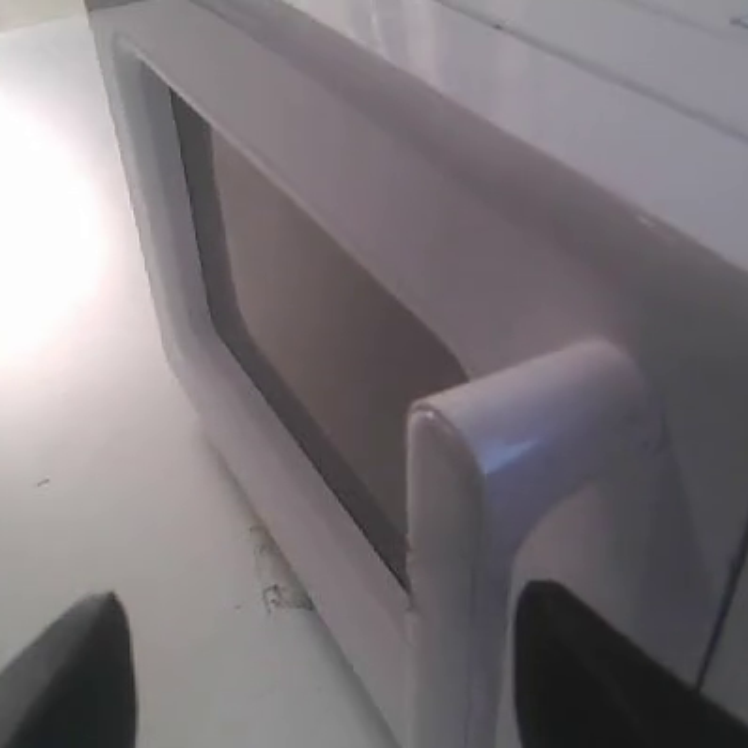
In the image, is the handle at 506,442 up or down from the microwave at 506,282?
down

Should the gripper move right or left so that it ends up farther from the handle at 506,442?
left

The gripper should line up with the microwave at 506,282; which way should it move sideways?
right

